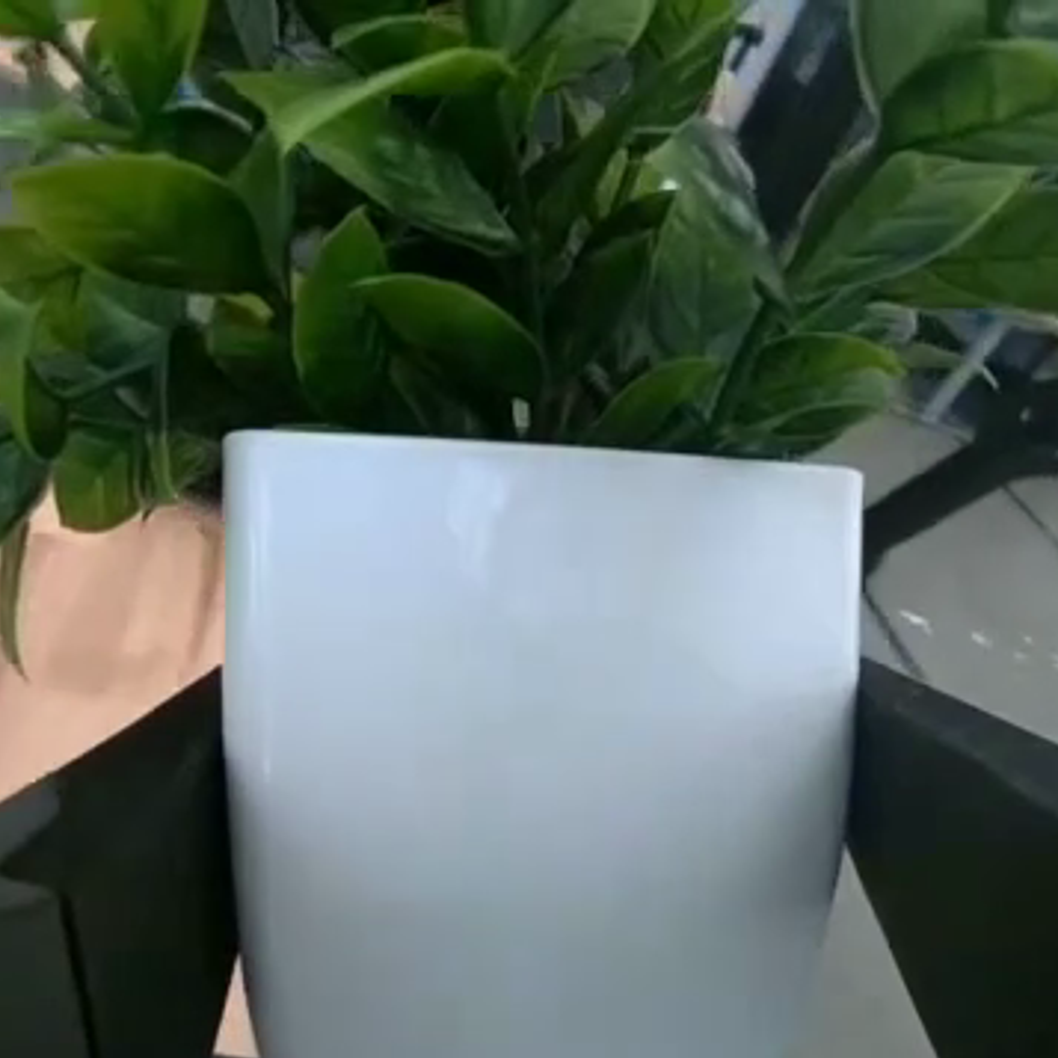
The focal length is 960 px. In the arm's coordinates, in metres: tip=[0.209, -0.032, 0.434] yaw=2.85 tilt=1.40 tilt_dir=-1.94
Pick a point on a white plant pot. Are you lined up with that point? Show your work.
White plant pot: at (537, 739)
Where the gripper would land if it went straight down: (558, 711)
Error right in the image ~ -0.011 m
Error up in the image ~ -0.024 m
Image right, in the arm's axes = (cos(yaw), sin(yaw)) = (cos(2.85), sin(2.85)) = (-0.958, 0.287)
Image up, in the arm's axes = (-sin(yaw), cos(yaw)) = (-0.287, -0.958)
Move = error right * image right + error up * image up = -0.011 * (-0.958, 0.287) + (-0.024) * (-0.287, -0.958) = (0.017, 0.020) m
Goal = tip + move = (0.209, -0.032) + (0.017, 0.020) = (0.226, -0.012) m
Length of the move = sqrt(0.017**2 + 0.020**2) = 0.026 m
Lined up (within 0.02 m)? 0.026 >= 0.02, so no
